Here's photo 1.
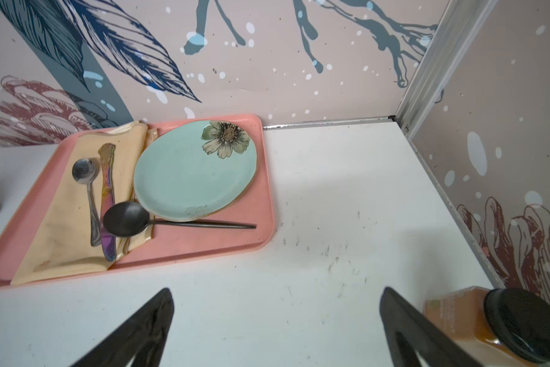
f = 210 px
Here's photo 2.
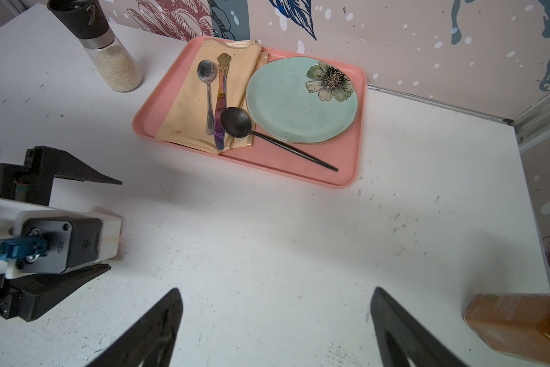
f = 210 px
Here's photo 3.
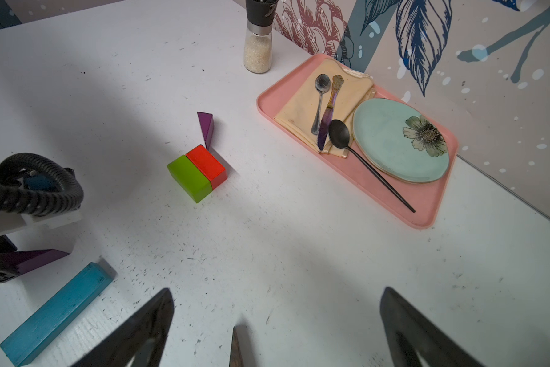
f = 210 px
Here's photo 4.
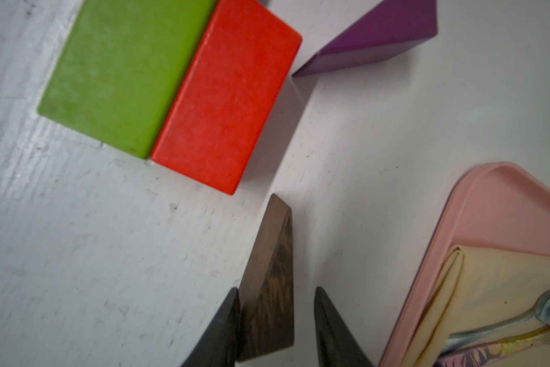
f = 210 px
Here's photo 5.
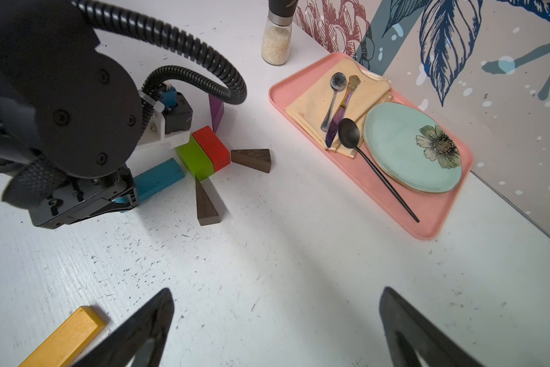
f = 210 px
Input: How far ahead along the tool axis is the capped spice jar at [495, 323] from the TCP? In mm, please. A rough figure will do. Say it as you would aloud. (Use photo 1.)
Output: thirty-one millimetres
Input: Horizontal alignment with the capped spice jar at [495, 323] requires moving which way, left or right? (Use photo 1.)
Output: right
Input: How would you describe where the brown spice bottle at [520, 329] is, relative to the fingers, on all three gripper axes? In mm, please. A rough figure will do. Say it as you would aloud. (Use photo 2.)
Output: right: two hundred twenty-four millimetres; down: one hundred thirteen millimetres; forward: fifty-three millimetres
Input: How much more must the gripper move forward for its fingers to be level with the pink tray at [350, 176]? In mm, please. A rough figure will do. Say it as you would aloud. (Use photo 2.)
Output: two hundred thirty-two millimetres
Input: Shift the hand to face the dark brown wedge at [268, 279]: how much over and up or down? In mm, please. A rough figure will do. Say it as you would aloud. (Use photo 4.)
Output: left: four millimetres; up: eighteen millimetres
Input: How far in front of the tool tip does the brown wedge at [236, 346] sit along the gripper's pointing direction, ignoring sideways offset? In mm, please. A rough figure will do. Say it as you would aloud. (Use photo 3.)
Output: sixty millimetres
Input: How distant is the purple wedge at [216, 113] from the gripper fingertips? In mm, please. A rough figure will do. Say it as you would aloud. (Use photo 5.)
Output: three hundred nine millimetres
